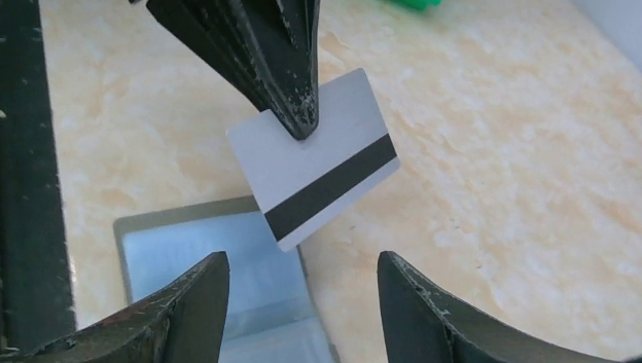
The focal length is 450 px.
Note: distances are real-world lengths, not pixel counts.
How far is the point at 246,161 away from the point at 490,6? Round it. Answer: 21 inches.
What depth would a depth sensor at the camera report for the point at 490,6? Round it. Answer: 23 inches.
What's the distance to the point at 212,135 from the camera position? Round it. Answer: 13 inches.
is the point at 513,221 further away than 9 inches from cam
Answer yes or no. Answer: Yes.
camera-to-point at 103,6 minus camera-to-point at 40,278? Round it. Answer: 5 inches.
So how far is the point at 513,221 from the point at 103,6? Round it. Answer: 15 inches.
